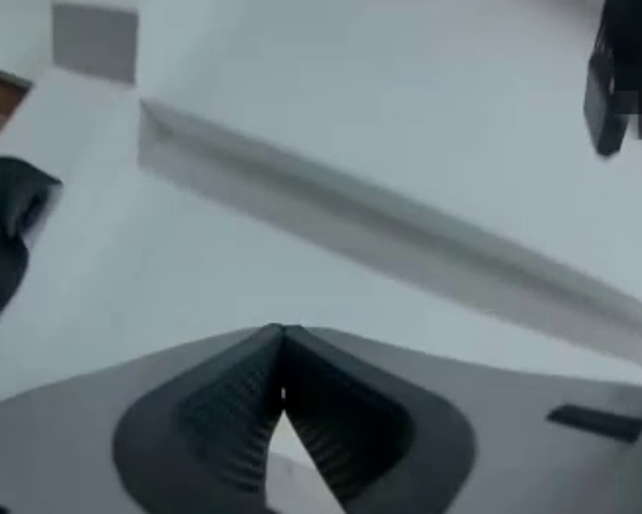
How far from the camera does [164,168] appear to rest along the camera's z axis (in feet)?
2.59

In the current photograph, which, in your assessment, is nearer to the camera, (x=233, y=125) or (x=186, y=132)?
(x=233, y=125)

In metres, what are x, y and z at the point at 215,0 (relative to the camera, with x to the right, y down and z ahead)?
(-0.336, -0.855, 0.717)

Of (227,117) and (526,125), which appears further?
(526,125)

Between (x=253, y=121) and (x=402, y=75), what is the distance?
466mm

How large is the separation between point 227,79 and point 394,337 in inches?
32.94

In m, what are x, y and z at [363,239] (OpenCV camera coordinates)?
(0.119, -0.048, 0.846)

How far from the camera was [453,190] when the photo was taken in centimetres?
72.0

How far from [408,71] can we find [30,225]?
43.96 inches

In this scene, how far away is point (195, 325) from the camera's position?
0.74 metres

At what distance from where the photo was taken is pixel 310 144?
68.8 centimetres

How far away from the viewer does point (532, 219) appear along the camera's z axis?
73.9 cm

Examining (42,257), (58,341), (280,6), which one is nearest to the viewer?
(42,257)

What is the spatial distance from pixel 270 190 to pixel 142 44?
1.799 ft

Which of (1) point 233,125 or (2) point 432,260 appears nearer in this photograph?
(1) point 233,125

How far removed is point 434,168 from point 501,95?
1.324 ft

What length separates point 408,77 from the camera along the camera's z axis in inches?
29.91

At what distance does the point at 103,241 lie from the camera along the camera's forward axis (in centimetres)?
72.6

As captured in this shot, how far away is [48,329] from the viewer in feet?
2.14

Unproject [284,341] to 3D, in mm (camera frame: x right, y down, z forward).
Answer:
(-13, 31, 110)

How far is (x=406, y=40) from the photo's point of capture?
78.6 cm

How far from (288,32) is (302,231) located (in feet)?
2.03

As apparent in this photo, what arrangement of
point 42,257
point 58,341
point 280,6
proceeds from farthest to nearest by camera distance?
point 280,6 > point 58,341 > point 42,257
